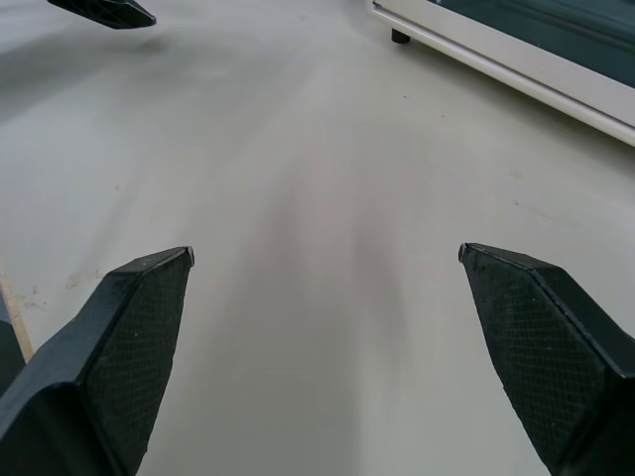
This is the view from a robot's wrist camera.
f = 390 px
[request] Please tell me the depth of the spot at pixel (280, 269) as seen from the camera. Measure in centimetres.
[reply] Roughly 17.1 centimetres
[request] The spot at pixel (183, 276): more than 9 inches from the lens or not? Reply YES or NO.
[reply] NO
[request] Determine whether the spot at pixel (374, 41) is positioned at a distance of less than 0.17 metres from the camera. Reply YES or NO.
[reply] NO
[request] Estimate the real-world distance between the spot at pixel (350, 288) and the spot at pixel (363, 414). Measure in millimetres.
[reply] Roughly 51 millimetres
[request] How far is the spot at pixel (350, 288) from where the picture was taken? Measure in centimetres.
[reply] Roughly 16.7 centimetres
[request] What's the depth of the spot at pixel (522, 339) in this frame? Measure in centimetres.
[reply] Roughly 7.5 centimetres
